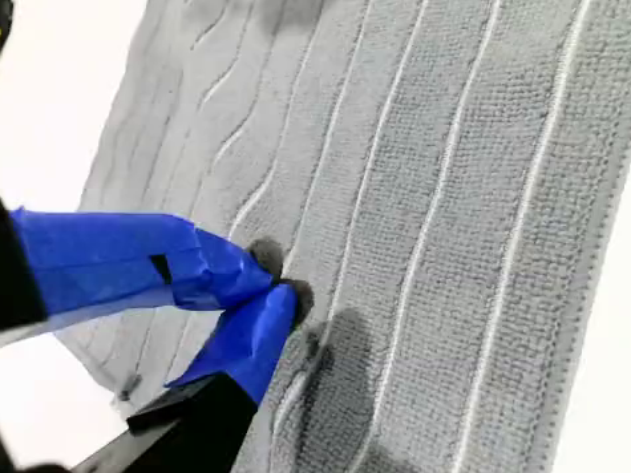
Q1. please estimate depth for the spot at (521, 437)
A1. ~9.8 cm

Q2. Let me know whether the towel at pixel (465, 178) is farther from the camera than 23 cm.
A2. no

